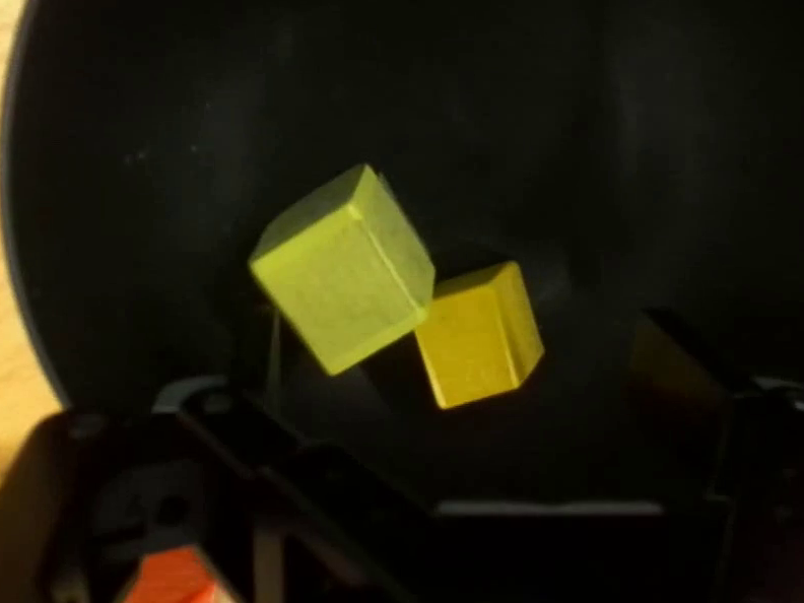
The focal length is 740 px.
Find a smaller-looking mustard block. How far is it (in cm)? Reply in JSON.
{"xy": [478, 333], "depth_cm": 17.2}
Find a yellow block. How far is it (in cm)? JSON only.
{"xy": [343, 272], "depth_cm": 15.5}
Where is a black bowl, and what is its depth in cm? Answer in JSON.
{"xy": [650, 96], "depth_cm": 17.3}
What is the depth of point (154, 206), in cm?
16.5
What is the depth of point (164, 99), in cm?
15.9
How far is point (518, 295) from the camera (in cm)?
18.0
